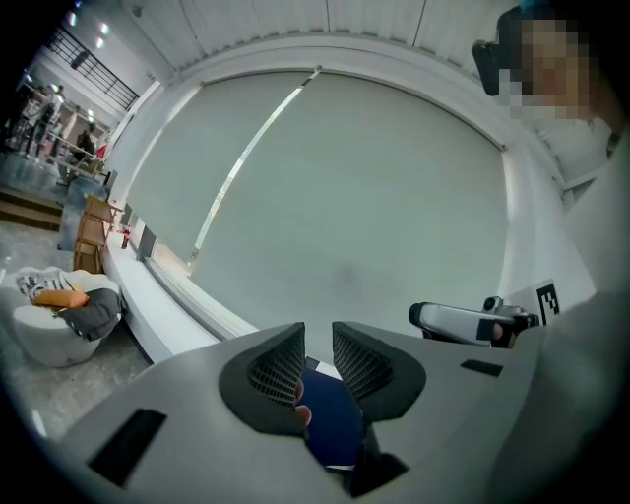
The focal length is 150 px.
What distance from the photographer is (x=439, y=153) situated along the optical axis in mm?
631

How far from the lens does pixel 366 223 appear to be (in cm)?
64.0

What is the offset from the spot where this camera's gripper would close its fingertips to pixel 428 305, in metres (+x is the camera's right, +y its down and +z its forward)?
(0.100, -0.001, 0.008)

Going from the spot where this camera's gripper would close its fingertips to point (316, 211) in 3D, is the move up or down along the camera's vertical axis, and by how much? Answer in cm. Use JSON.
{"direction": "up", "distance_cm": 23.7}

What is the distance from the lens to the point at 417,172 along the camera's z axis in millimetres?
636

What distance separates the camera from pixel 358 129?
69.8 cm

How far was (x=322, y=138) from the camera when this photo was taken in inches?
28.03

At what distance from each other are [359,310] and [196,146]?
5.157ft

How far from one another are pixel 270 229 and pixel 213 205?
0.41m

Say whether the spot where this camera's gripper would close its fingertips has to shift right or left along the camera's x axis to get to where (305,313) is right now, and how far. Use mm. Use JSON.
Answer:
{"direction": "left", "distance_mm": 52}

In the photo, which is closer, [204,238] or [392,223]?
[392,223]

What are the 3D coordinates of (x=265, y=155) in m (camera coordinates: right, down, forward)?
(-0.286, -0.546, 0.736)

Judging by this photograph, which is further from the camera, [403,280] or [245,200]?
[245,200]

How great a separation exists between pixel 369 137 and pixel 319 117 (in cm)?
33.8

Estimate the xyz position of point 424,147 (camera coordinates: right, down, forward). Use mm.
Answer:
(637, -607, 645)

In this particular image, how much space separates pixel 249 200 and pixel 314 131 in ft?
1.79

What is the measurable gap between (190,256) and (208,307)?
42.7cm

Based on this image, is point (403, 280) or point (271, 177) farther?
point (271, 177)

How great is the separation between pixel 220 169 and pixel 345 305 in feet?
3.40

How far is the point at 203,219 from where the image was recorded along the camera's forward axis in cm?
73.3

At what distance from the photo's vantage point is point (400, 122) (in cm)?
67.8

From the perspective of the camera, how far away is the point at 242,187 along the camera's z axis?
72.6 cm

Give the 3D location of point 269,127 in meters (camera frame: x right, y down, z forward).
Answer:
(-0.294, -0.786, 0.761)

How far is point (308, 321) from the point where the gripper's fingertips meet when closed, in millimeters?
573

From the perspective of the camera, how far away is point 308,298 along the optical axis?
2.068ft
